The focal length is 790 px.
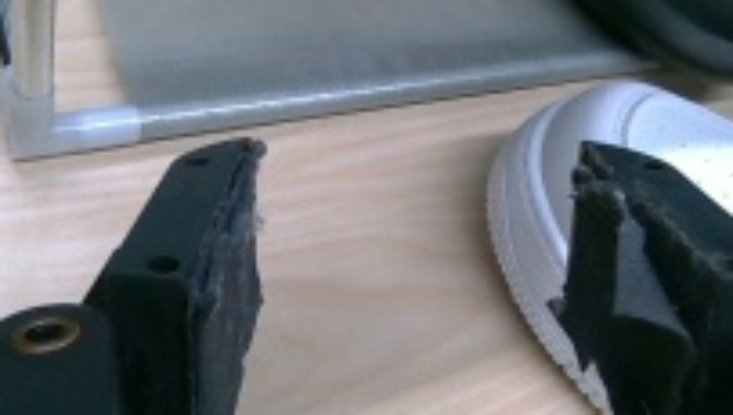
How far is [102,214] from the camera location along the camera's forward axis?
0.218m

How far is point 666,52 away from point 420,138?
10.8cm

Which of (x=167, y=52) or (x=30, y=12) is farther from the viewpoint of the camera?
(x=167, y=52)

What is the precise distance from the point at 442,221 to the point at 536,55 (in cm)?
8.6

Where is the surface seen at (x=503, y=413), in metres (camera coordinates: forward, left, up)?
(0.229, -0.039, -0.059)

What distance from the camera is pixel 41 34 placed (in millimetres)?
185

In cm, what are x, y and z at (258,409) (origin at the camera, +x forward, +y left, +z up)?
(20.5, 2.8, -5.2)

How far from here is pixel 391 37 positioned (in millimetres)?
280

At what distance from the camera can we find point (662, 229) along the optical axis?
0.281 ft

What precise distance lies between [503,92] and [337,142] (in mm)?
75

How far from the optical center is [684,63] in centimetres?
30.3

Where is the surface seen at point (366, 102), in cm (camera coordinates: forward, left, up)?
(26.5, 0.0, 3.6)

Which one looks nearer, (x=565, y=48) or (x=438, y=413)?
(x=438, y=413)

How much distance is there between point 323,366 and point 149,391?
0.143 meters

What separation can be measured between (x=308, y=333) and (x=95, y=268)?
0.198ft

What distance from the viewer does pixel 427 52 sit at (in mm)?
282

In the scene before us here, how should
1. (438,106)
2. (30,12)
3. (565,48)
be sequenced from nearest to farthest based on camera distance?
(30,12) < (438,106) < (565,48)

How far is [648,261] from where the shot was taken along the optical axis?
0.288 feet

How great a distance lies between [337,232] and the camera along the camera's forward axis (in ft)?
0.790

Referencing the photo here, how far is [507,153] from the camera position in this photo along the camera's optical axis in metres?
0.244

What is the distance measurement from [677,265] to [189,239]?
1.98 inches

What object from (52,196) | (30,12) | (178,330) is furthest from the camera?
(52,196)

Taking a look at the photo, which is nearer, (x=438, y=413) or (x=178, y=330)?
(x=178, y=330)
